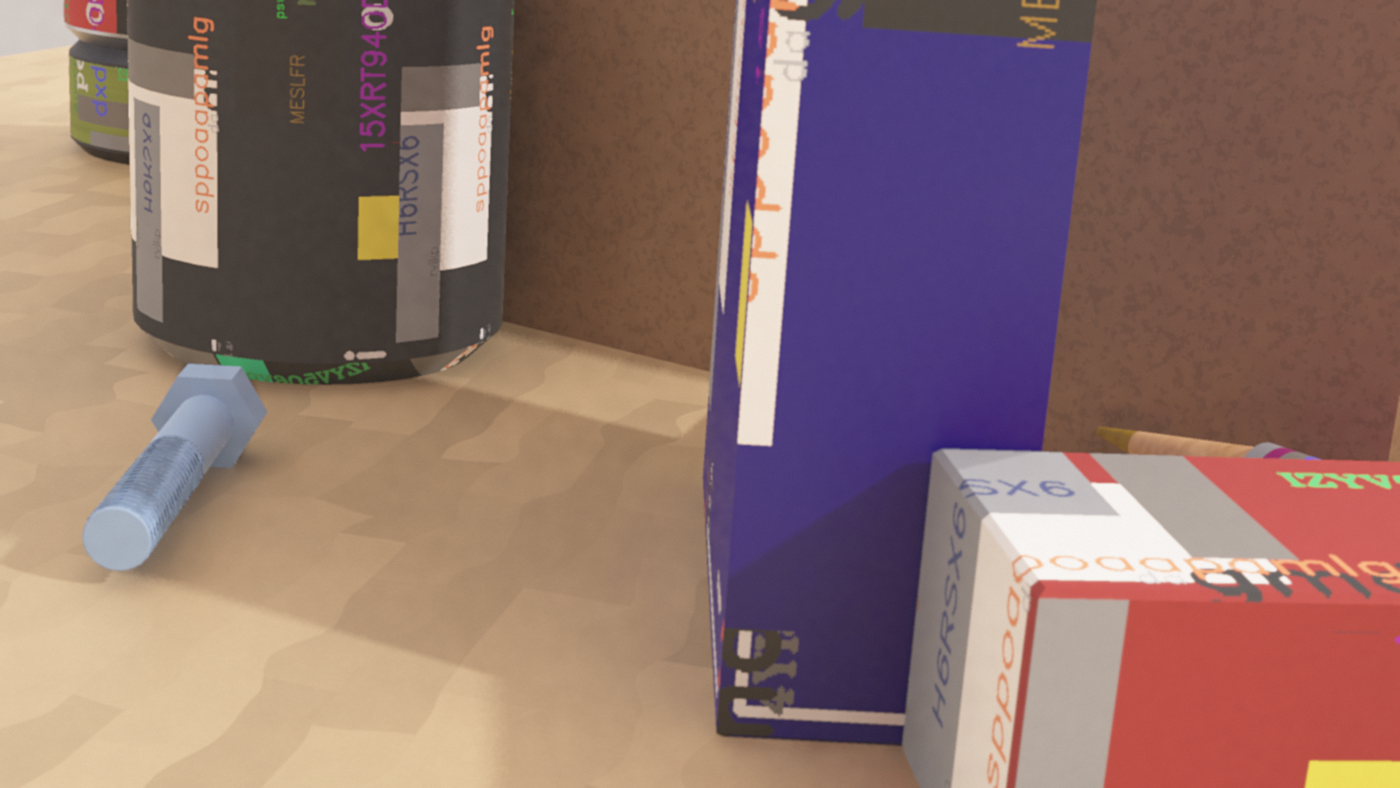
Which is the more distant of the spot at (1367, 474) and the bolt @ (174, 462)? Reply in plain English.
Ranking the spot at (1367, 474) and the bolt @ (174, 462) by depth, the farther comes out as the bolt @ (174, 462).
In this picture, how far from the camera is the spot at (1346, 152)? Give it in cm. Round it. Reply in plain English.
From the viewpoint of this photo, the spot at (1346, 152) is 32 centimeters away.
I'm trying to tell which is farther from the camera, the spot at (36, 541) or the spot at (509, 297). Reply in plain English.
From the camera's viewpoint, the farther of the spot at (36, 541) and the spot at (509, 297) is the spot at (509, 297).
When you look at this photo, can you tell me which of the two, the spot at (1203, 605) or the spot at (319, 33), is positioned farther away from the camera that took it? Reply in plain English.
For the spot at (1203, 605) versus the spot at (319, 33), the deeper object is the spot at (319, 33).
